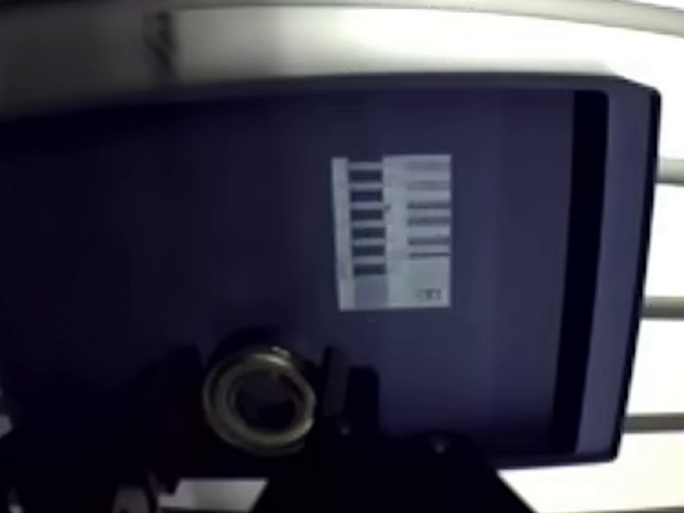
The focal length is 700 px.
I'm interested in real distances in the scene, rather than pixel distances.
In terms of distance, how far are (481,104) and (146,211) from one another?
109mm

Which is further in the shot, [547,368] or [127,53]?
[547,368]

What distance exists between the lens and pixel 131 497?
118 millimetres

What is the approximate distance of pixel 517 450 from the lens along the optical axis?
23.0cm

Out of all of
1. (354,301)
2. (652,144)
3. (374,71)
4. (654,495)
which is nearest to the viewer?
(652,144)

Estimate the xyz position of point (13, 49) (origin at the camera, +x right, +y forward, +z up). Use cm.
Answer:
(-10.8, 20.3, 6.9)

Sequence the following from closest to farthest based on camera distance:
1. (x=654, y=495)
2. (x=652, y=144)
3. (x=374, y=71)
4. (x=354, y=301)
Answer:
(x=652, y=144) → (x=374, y=71) → (x=354, y=301) → (x=654, y=495)

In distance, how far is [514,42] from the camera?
0.199 m

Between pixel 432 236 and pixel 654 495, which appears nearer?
pixel 432 236

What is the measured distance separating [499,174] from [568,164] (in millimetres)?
22

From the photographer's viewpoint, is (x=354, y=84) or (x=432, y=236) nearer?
(x=354, y=84)

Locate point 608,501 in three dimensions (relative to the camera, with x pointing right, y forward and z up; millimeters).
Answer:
(110, 259, -100)

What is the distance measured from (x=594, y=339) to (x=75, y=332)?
17.4cm

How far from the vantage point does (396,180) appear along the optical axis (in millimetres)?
210

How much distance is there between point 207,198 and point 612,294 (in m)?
0.127

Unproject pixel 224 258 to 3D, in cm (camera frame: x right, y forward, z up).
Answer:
(-3.8, 22.0, 0.0)

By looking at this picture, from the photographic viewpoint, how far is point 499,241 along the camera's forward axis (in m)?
0.215

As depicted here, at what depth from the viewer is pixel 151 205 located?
0.706 feet

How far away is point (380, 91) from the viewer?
200 mm

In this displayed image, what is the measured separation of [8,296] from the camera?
21.9 cm

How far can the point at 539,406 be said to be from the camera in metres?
0.236

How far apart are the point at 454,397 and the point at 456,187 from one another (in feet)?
0.245

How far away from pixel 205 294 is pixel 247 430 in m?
0.060
